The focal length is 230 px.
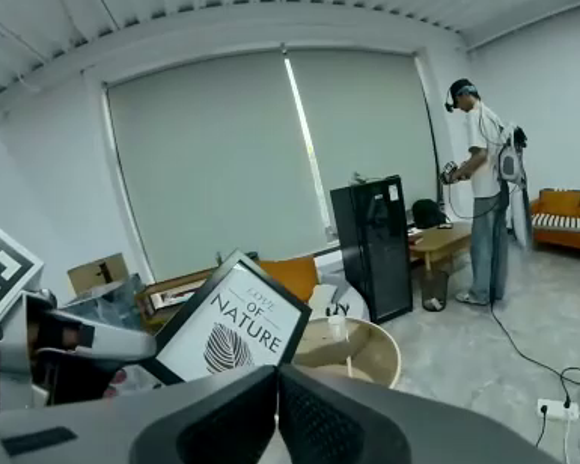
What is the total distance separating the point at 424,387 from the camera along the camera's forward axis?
3.004ft

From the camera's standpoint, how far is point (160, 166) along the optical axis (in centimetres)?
180.4

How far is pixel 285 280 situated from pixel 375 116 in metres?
1.941

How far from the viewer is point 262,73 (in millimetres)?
1943

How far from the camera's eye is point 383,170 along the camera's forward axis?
233.4 centimetres

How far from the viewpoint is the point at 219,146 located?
75.38 inches

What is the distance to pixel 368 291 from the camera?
59.69 inches

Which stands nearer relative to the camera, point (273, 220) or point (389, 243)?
point (389, 243)

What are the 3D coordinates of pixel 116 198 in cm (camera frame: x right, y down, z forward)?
(-140.2, -30.7, 158.5)

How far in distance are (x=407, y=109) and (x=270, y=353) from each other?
2956 millimetres

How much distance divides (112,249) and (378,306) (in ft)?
7.034

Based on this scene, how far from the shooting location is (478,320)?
49.56 inches

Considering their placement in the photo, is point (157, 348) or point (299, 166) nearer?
point (157, 348)

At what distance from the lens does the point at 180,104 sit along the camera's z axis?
5.888 ft

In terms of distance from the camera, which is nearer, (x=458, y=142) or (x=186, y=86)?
(x=186, y=86)

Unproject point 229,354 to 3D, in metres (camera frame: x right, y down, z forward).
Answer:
(-0.069, 0.140, 0.232)

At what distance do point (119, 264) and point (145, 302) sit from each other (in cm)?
37.7

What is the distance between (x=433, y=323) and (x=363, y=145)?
1.768m

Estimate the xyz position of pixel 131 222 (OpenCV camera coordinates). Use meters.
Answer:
(-1.381, -0.113, 1.756)

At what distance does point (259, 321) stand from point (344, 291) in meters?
1.492

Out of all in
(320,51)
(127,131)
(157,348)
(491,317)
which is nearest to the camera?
(157,348)

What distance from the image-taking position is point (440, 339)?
1213mm

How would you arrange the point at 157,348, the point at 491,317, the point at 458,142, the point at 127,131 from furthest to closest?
the point at 458,142 → the point at 127,131 → the point at 491,317 → the point at 157,348
